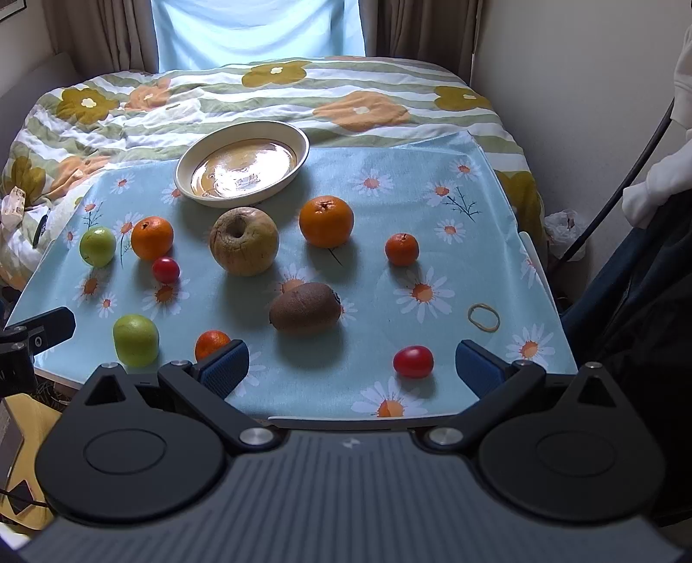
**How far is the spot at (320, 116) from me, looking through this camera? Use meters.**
0.876 m.

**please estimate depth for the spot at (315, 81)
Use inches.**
That's 40.4 in.

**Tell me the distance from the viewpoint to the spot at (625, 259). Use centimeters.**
Somewhere near 29.1 cm.

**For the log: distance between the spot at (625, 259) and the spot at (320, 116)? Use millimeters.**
Just about 843 mm.

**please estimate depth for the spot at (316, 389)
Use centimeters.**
I'd estimate 26.9 cm.

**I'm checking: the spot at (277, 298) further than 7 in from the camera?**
yes

